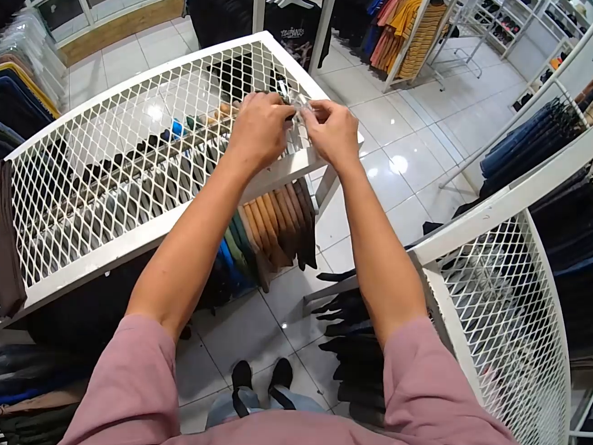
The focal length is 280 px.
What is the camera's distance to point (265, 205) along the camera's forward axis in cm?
66.7

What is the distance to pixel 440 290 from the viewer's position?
1.366 feet

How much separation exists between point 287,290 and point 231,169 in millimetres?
1184

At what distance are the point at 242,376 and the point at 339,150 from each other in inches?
49.73

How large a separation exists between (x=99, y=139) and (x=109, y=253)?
24.5 centimetres

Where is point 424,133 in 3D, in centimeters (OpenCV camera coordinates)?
(105.6, -71.6, 203.1)

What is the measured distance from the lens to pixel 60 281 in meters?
0.334

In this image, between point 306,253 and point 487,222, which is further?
point 306,253

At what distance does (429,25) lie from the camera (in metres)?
1.416

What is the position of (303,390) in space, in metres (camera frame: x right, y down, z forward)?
(0.050, 0.880, 1.271)

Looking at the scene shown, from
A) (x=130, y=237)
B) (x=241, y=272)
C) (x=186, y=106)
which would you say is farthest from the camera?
(x=241, y=272)

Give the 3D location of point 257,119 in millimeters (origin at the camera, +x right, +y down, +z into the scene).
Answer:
(-52, -139, 357)

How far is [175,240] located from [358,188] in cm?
24.8

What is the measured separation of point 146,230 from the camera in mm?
385

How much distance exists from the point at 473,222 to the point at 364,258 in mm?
174

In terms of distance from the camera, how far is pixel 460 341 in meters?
0.389

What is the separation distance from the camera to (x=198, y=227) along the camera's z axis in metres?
0.307

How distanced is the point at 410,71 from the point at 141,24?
2.616 m

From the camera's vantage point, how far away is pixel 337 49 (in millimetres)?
2191

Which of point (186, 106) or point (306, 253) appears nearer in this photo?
point (186, 106)

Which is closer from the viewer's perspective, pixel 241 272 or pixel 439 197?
pixel 241 272

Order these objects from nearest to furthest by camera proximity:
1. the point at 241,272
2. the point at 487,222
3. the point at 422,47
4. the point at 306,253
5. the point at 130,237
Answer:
the point at 487,222, the point at 130,237, the point at 241,272, the point at 306,253, the point at 422,47

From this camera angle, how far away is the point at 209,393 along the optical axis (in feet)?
3.866
